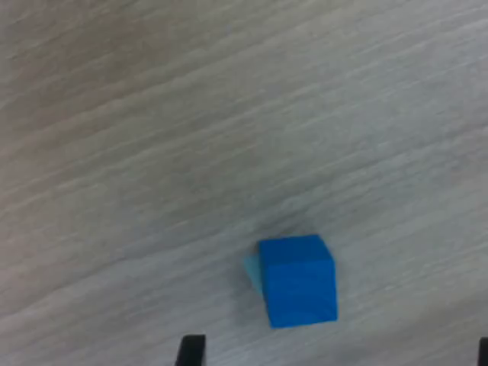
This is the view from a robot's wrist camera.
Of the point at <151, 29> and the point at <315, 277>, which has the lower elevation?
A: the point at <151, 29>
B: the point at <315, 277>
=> A
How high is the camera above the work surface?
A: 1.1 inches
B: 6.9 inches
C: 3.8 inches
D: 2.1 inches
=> B
